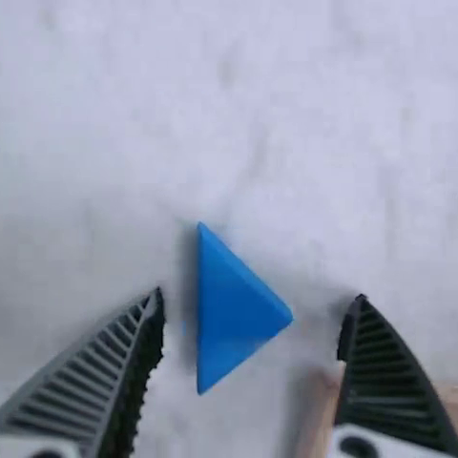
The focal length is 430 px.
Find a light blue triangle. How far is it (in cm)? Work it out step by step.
Location: (234, 309)
Edge pixels: (197, 308), (289, 308)
Span in the image = 289 - 197 = 92 px
Physical span ~ 2.4 cm
Distance = focal length * physical span / span in the image = 430 * 2.4 / 92 = 11.2 cm
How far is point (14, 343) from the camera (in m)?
0.122
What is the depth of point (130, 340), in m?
0.104
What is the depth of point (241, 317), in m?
0.110
